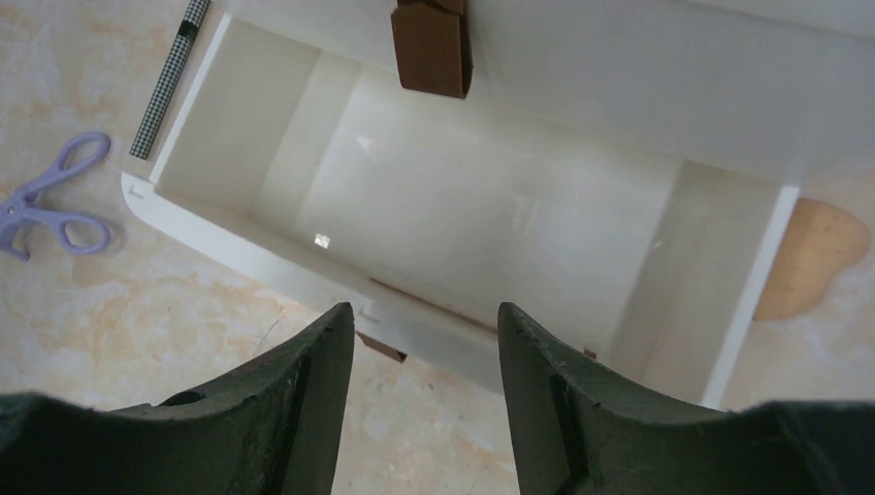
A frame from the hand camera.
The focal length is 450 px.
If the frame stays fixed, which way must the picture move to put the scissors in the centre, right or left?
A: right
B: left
A
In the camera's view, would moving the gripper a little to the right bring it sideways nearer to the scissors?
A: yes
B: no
B
